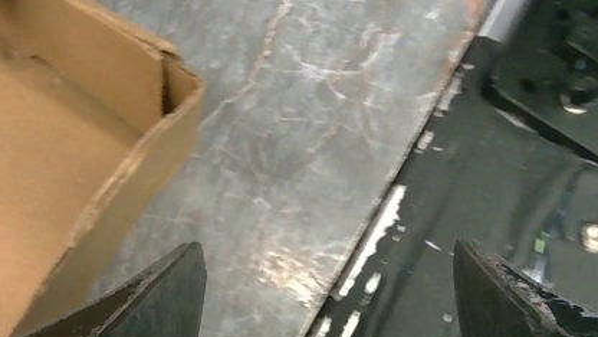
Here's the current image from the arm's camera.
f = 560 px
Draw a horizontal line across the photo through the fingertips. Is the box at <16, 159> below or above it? above
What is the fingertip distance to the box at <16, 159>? roughly 111mm
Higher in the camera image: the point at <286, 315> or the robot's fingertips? the robot's fingertips
